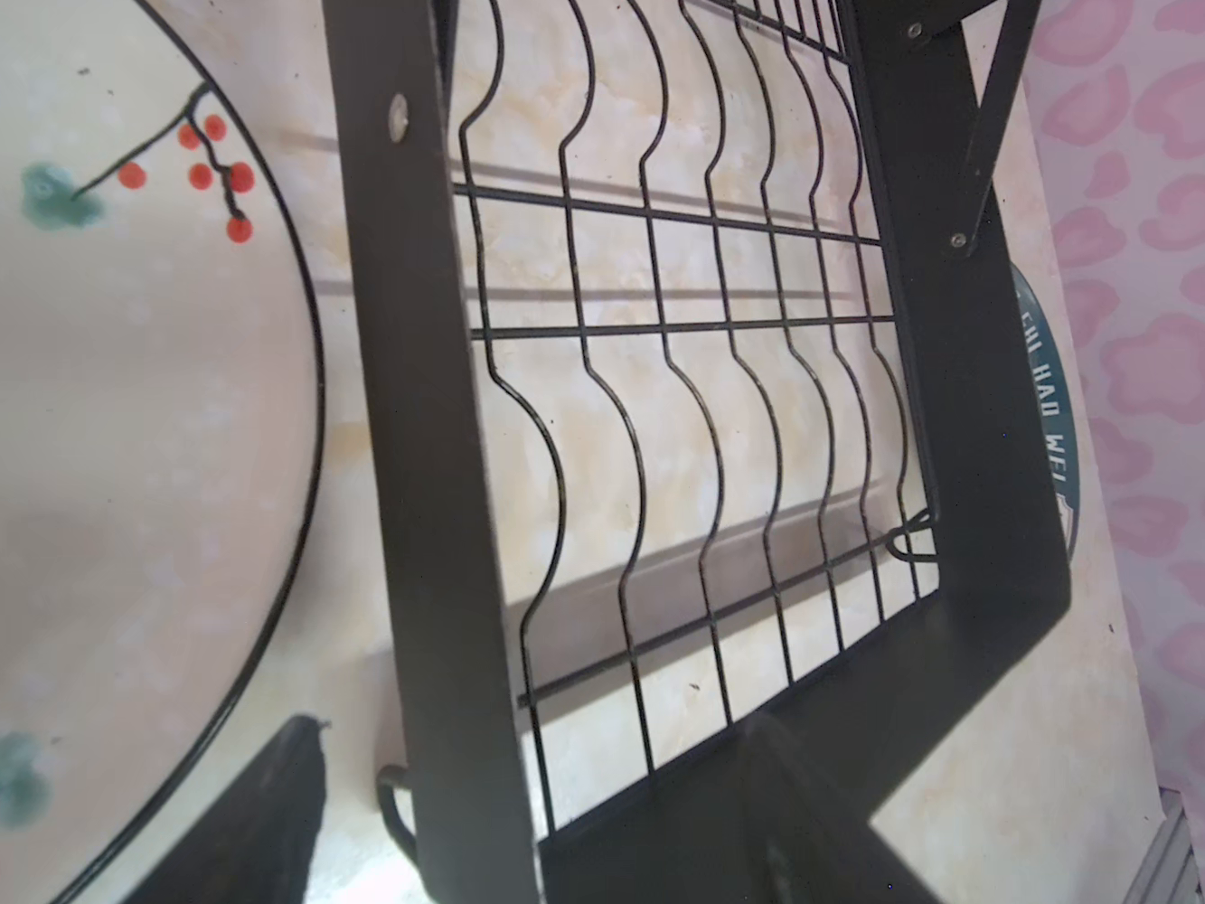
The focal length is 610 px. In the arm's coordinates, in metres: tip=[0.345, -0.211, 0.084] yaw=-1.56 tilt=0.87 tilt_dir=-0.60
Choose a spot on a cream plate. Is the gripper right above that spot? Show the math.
Cream plate: at (3, 339)
Going straight down, the gripper lands at: (457, 725)
Offset right in the picture ~ -0.076 m
Offset up in the picture ~ 0.068 m
Picture right, in the arm's axes = (cos(yaw), sin(yaw)) = (cos(-1.56), sin(-1.56)) = (0.011, -1.000)
Picture up, in the arm's axes = (-sin(yaw), cos(yaw)) = (1.000, 0.011)
Move = offset right * picture right + offset up * picture up = -0.076 * (0.011, -1.000) + 0.068 * (1.000, 0.011) = (0.067, 0.077) m
New position = tip + move = (0.345, -0.211) + (0.067, 0.077) = (0.412, -0.134) m
Distance to move = sqrt(0.067**2 + 0.077**2) = 0.102 m
Lined up (within 0.02 m)? 0.102 >= 0.02, so no
